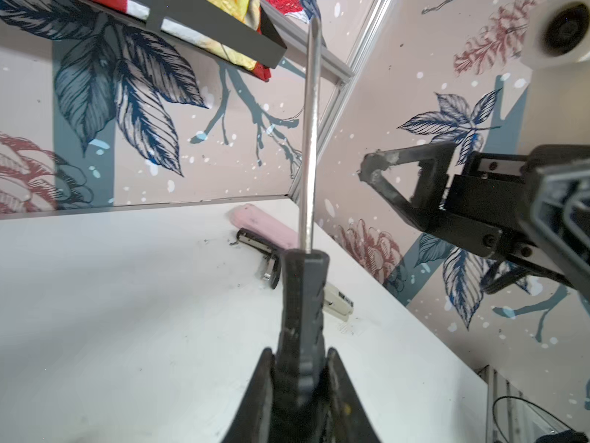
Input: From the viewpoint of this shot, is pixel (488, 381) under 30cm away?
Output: No.
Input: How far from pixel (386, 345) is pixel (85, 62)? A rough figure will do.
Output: Approx. 71cm.
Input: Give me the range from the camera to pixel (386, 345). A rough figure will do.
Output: Approx. 52cm.
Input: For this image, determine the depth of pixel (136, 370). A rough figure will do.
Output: Approx. 31cm.
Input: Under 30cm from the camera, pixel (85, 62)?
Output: No.
